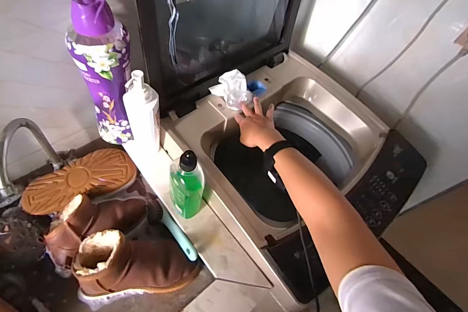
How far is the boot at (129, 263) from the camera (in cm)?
52.3
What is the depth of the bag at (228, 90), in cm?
68.5
